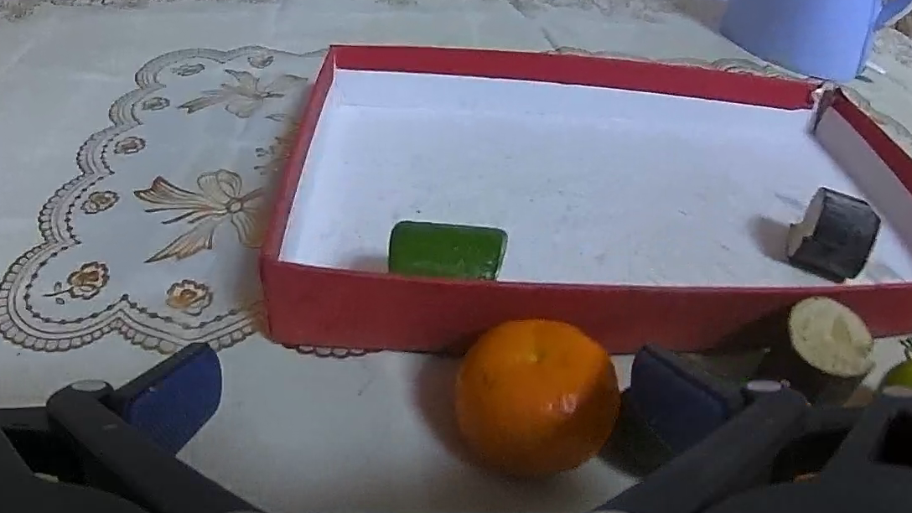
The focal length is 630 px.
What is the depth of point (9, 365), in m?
0.172
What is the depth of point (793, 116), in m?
0.353
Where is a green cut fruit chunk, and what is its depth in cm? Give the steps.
Position in the image: (433, 250)
Edge pixels: (389, 246), (503, 255)
Size in the image = √((503 − 389)² + (255 − 246)²) = 114 px
Physical size ≈ 3.5 cm
Depth = focal length × physical size / size in the image = 630 × 3.5 / 114 = 19.3 cm
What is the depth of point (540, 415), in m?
0.147
